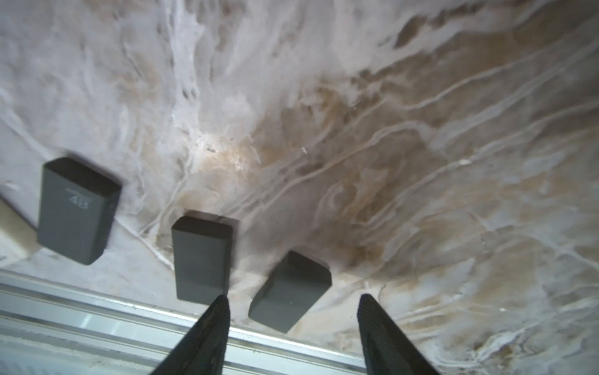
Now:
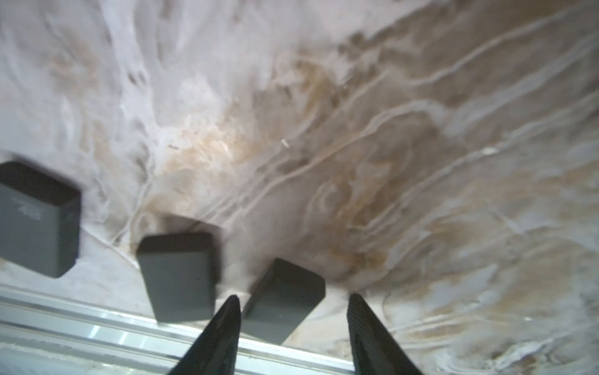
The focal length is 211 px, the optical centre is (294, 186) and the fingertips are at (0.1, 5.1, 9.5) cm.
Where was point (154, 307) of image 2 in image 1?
[178, 286]
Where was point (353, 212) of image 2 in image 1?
[357, 210]
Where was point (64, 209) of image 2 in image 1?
[109, 200]
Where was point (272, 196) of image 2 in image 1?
[289, 194]
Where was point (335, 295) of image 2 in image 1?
[338, 286]
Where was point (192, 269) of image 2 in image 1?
[213, 255]
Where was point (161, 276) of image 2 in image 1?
[189, 255]
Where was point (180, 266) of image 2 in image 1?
[205, 250]
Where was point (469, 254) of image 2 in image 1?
[451, 249]
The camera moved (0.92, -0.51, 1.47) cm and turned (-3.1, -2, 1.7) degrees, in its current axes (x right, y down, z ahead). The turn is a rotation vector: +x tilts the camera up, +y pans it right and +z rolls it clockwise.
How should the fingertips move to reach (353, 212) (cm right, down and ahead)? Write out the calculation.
Same point in image 1: (357, 210)
Lens distortion: small
Without the rotation = (357, 210) rotated by (3.1, 2, -1.7) degrees = (365, 197)
Disparity in y = 197 - 212 = -15 px
Pixels from centre = 197 - 186 = 11 px
Depth = (focal length · move down - pixels from centre · move ahead) / disparity = (211 · (-0.51) - 11 · 1.47) / (-15) = (-107.61 - 16.17) / (-15) = -123.78 / (-15) = 8.3 cm
Right of the camera = (x - centre x) · depth / focal length = (353 - 294) · 8.3 / 211 = 2.3 cm
Down from the camera = (y - centre y) · depth / focal length = (212 - 186) · 8.3 / 211 = 1.0 cm
Offset = (right, down, depth) - fingertips = (2.3, 1.0, 8.3) - (0.1, 5.1, 9.5) = (2.2, -4.1, -1.2) cm
Is that point where the fingertips would close? no
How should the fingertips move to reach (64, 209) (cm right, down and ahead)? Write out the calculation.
Same point in image 1: (109, 200)
Lens distortion: small
Without the rotation = (109, 200) rotated by (3.1, 2, -1.7) degrees = (122, 194)
Disparity in x = 122 - 64 = 58 px
Pixels from centre = 122 - 294 = -172 px
Depth = (focal length · move right - pixels from centre · move ahead) / disparity = (211 · 0.92 - (-172) · 1.47) / 58 = (194.12 - (-252.84)) / 58 = 446.96 / 58 = 7.7 cm
Right of the camera = (x - centre x) · depth / focal length = (64 - 294) · 7.7 / 211 = -8.4 cm
Down from the camera = (y - centre y) · depth / focal length = (209 - 186) · 7.7 / 211 = 0.8 cm
Offset = (right, down, depth) - fingertips = (-8.4, 0.8, 7.7) - (0.1, 5.1, 9.5) = (-8.5, -4.3, -1.8) cm
Is that point where the fingertips would close? no
